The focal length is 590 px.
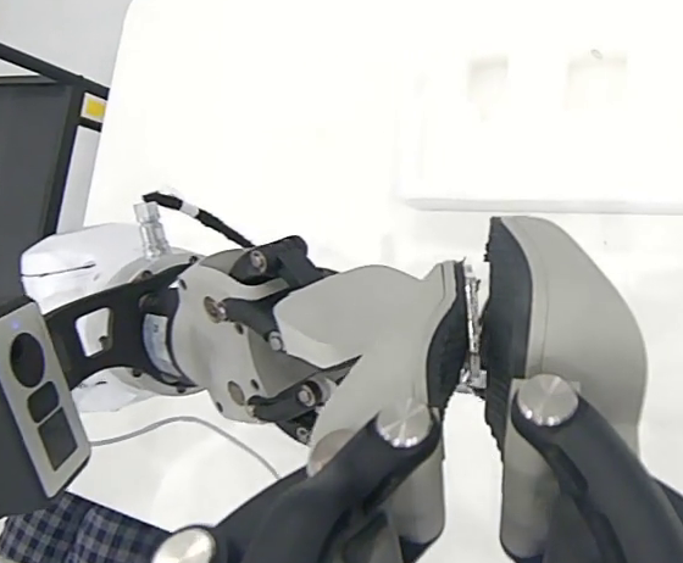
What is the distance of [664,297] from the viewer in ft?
1.333

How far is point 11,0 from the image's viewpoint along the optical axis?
6.657ft

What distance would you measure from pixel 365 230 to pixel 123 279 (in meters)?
0.267

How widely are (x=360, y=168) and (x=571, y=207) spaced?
20.9 cm

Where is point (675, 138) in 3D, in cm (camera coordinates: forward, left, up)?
(38.4, -24.0, 10.5)

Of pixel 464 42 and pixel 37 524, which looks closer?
pixel 464 42

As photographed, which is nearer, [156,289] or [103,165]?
[156,289]

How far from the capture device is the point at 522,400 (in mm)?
84

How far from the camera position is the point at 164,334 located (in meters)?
0.301

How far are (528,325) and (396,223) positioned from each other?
0.449 metres

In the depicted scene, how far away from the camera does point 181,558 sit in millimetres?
76

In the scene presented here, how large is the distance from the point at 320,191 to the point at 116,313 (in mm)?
306

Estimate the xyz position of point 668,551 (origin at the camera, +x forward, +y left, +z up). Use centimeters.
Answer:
(6.0, -3.7, -3.2)

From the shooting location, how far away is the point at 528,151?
44.4cm

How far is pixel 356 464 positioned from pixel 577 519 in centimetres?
3.1

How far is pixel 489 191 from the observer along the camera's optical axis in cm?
45.4

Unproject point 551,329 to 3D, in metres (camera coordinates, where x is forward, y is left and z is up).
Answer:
(0.093, -0.034, -0.009)

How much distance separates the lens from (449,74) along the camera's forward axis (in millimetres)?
491

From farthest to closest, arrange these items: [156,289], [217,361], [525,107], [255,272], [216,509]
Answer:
[216,509] > [525,107] > [156,289] > [217,361] > [255,272]

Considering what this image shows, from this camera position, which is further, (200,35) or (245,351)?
(200,35)

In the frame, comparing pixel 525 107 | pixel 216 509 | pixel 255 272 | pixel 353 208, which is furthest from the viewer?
pixel 216 509

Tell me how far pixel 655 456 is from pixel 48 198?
1.072 meters

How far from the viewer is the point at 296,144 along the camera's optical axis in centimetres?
60.7
